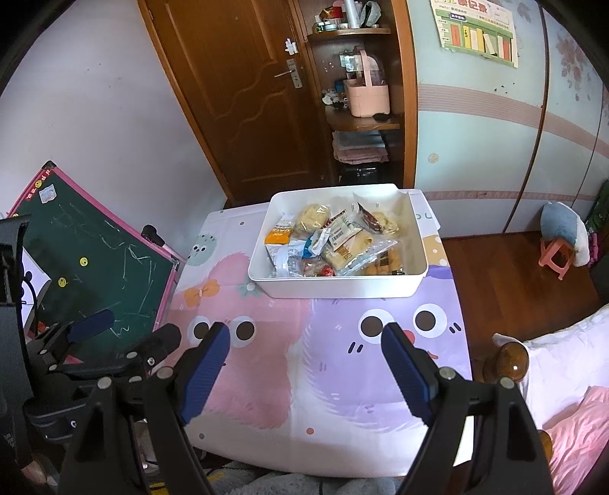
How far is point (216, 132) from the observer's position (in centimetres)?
136.5

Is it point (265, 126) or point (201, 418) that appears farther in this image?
point (265, 126)

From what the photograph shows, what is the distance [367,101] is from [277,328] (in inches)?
37.53

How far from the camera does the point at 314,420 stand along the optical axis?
1.045 feet

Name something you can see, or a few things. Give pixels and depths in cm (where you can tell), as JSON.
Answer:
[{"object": "cartoon cloth", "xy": [335, 400], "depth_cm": 33.3}, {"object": "pink stool", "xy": [556, 255]}, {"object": "green chalkboard", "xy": [103, 263]}, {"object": "white rectangular bin", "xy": [343, 288], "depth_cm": 40.0}, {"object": "orange packet", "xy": [280, 234], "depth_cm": 48.8}]

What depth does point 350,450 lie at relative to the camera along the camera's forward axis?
0.274 m

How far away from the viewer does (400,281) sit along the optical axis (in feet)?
1.173

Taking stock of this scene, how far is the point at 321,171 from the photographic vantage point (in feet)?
5.205

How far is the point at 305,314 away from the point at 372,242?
188 millimetres

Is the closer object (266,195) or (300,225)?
(300,225)

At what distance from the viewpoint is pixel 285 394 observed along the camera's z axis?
0.356m

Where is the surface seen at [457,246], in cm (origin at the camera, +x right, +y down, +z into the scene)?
(92.7, -9.8, 120.0)

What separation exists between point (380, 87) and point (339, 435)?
3.725ft

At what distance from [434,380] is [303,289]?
14.11 inches

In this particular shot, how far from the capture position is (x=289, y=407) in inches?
13.38

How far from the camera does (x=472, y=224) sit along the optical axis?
1.125 meters

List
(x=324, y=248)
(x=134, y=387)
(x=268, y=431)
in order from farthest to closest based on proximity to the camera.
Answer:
(x=324, y=248)
(x=268, y=431)
(x=134, y=387)

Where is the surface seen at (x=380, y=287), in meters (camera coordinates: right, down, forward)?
(0.130, 0.043, 0.384)
